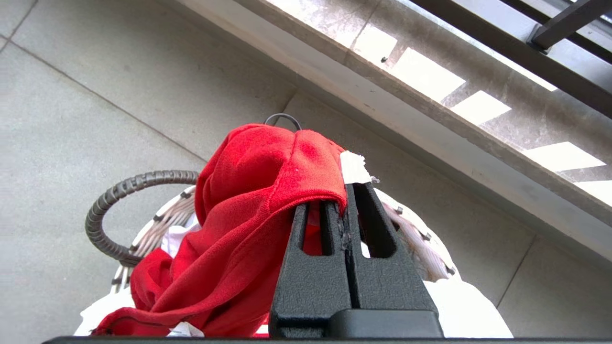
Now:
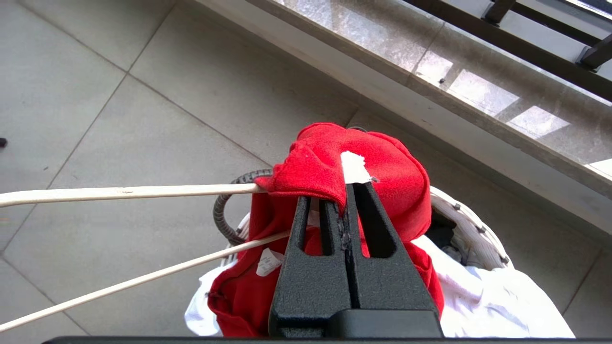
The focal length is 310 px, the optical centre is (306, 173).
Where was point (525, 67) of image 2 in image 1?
[473, 46]
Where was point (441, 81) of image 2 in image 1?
[382, 60]
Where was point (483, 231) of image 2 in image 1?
[428, 238]
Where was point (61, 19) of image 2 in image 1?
out of view
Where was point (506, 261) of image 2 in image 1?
[452, 271]
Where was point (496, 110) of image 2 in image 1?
[441, 95]
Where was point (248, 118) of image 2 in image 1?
[170, 100]
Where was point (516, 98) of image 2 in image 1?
[463, 82]
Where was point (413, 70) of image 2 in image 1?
[351, 46]
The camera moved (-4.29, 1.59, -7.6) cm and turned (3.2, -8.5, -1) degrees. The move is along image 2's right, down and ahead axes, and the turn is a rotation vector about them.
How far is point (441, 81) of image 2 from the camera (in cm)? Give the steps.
Same point in image 1: (382, 60)
Lens distortion: small
With the camera's turn undone = (382, 60) rotated by (-3.2, 8.5, 1) degrees = (433, 76)
Parallax in x = 433 - 441 = -8 px, too small to triangulate
Estimated depth ≈ 45.7 cm
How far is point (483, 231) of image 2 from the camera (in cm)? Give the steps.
Same point in image 1: (428, 238)
Lens distortion: small
With the camera's turn undone = (428, 238) rotated by (-3.2, 8.5, 1) degrees = (486, 265)
Parallax in y = 265 - 231 = 34 px
Pixels from centre = 265 - 173 = 92 px
Depth = (focal length × move down - pixels from centre × move ahead) / parallax = (310 × 1.59 - 92 × (-7.6)) / 34 = (492.9 - (-699.2)) / 34 = 1192.1 / 34 = 35.1 cm
